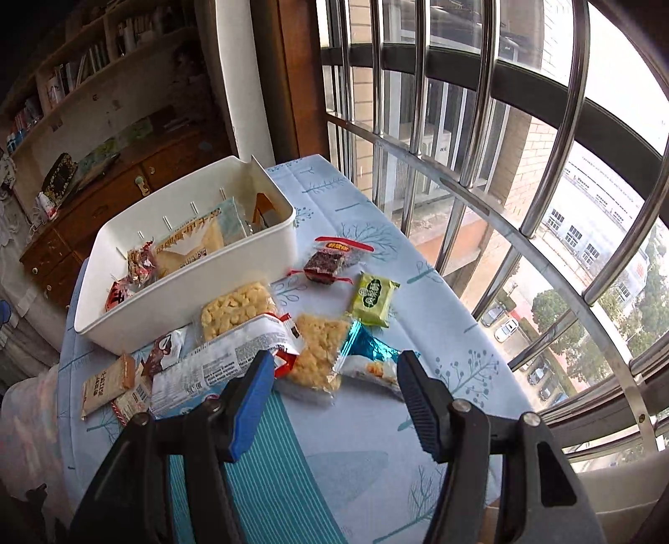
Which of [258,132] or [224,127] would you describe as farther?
[224,127]

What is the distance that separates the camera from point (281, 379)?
21.5cm

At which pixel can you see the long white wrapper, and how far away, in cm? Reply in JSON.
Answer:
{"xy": [226, 360], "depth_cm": 19.1}

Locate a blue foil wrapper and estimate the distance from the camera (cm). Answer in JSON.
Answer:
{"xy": [368, 343], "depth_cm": 22.0}

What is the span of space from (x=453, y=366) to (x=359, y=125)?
49.8 cm

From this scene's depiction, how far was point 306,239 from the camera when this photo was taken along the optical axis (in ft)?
1.154

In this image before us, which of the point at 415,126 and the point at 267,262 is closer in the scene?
the point at 267,262

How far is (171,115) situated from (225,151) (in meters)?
0.576

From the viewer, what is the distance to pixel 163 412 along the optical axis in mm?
169

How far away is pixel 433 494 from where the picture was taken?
159mm

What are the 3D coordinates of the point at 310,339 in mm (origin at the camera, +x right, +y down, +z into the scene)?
(-23, 46, 230)

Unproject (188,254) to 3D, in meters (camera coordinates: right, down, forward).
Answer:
(-0.169, -0.040, 0.259)

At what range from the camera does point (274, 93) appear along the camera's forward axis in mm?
532

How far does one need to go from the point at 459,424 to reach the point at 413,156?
1.355ft

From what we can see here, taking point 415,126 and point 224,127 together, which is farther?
point 224,127

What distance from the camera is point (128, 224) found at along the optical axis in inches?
13.06

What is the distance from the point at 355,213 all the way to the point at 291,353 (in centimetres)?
25.0

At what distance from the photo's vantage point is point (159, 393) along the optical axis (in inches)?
6.99

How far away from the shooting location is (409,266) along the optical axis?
12.25 inches
